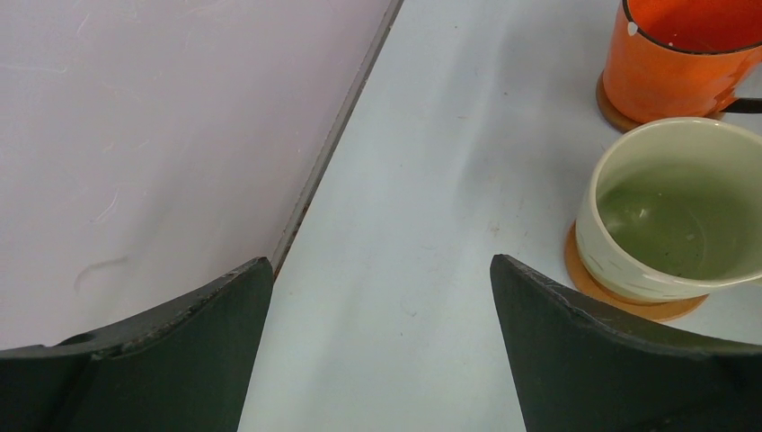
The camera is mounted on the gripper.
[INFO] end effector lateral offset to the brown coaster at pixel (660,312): 0.18 metres right
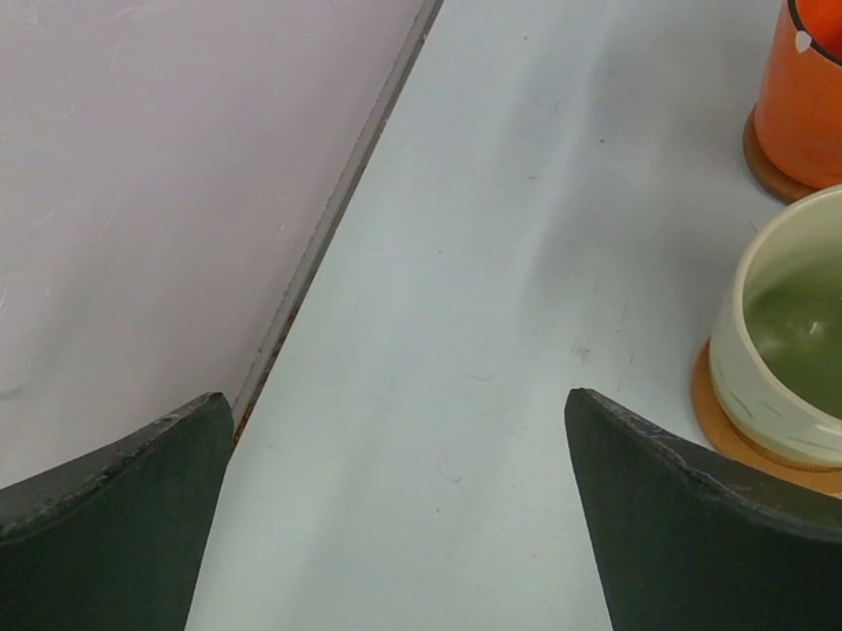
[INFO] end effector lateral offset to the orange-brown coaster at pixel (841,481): 0.18 metres right
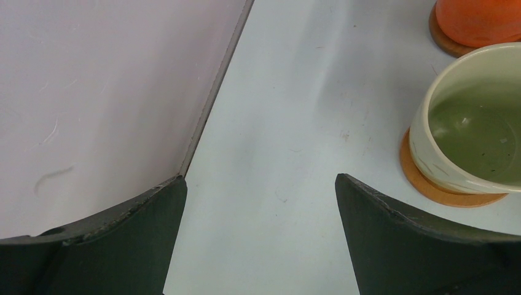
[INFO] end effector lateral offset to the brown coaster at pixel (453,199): 0.16 metres right
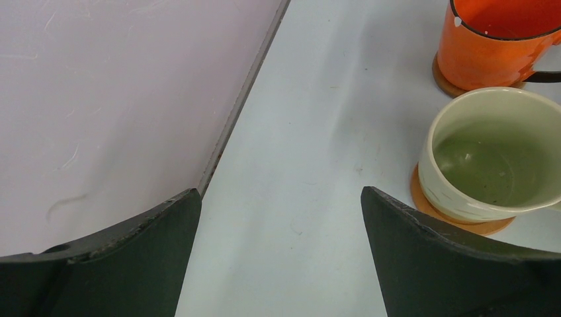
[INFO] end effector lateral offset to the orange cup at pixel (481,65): 0.17 metres right
